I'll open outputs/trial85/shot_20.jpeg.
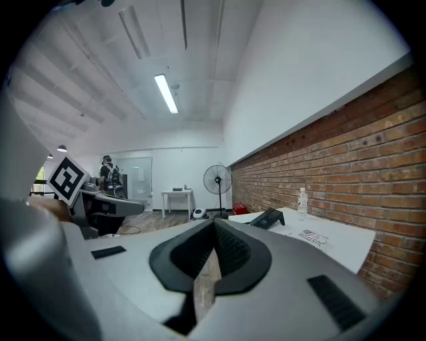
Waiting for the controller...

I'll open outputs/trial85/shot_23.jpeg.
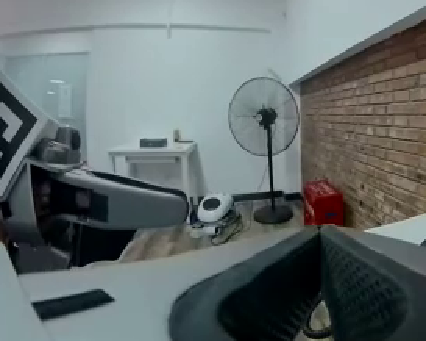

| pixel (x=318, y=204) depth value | 1.46 m |
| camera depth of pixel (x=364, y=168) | 1.21 m |
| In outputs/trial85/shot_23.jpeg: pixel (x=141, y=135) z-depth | 3.03 m |
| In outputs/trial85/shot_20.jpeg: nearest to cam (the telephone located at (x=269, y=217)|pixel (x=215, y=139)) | the telephone located at (x=269, y=217) |
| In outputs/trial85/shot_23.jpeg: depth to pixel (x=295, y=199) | 2.94 m |
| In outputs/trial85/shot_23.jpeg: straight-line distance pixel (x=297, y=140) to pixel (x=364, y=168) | 1.59 m |
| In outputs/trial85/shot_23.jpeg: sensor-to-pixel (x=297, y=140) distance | 2.76 m |
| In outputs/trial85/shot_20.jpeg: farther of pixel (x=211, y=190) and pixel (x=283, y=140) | pixel (x=211, y=190) |
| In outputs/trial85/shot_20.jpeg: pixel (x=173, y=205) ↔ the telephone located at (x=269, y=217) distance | 3.07 m |
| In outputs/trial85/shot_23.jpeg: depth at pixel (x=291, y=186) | 2.93 m |
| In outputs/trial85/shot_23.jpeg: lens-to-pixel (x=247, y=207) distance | 2.88 m |
